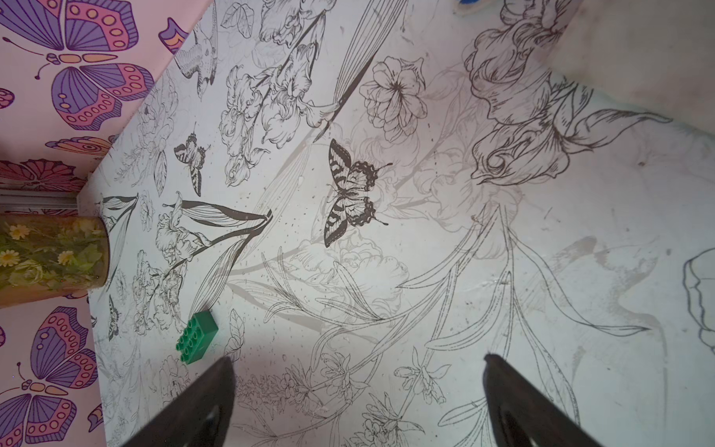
Operator: Looking at this photo, is the surface at [65, 181] or the surface at [383, 120] farther from where the picture was taken?
(A) the surface at [65, 181]
(B) the surface at [383, 120]
Robot: (A) the surface at [65, 181]
Operator: How big is the depth gap between the surface at [158, 359] and the surface at [455, 436]?
(A) 17.5 centimetres
(B) 12.4 centimetres
(C) 34.4 centimetres
(D) 24.5 centimetres
Robot: (D) 24.5 centimetres
Operator: Estimate the distance from the camera to the surface at [600, 340].
(A) 27.4 centimetres
(B) 14.8 centimetres
Robot: (B) 14.8 centimetres
Operator: Distance of the surface at [373, 54] relative to the surface at [383, 120]?
(A) 5.3 centimetres
(B) 11.4 centimetres
(C) 24.6 centimetres
Robot: (A) 5.3 centimetres
